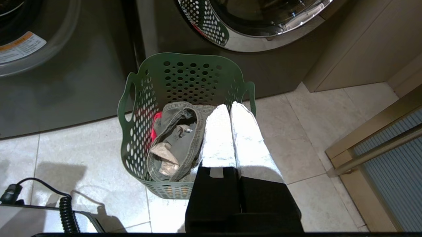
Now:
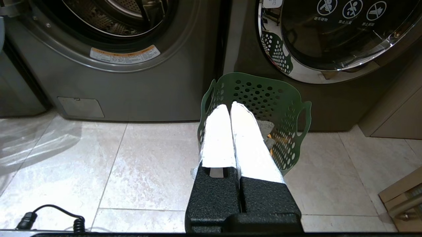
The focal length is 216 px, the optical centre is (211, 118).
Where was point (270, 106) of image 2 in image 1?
[210, 84]
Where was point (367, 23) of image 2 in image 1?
out of view
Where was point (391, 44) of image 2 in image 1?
[329, 0]
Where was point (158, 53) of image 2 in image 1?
[43, 42]
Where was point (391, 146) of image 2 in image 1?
[333, 98]
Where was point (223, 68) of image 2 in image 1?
[143, 48]
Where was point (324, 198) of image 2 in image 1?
[278, 167]
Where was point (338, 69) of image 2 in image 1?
[279, 33]
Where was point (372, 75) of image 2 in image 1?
[314, 33]
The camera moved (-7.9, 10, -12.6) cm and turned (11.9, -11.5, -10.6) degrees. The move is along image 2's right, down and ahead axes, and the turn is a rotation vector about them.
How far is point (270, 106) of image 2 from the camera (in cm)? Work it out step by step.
Same point in image 1: (210, 84)
Lens distortion: small
Without the rotation = (210, 84) rotated by (-11.9, 11.5, 10.6) degrees = (256, 133)
Parallax in y = 133 − 106 = 27 px
Pixels from centre = 133 − 118 = 15 px
Depth = (focal length × move down − pixels from centre × move ahead) / parallax = (216 × 10 − 15 × (-12.6)) / 27 = (2160 − (-189)) / 27 = 2349 / 27 = 87.0 cm
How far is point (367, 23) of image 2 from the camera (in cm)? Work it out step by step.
Same point in image 1: out of view, so can't triangulate
Depth by eye ≈ 65.5 cm
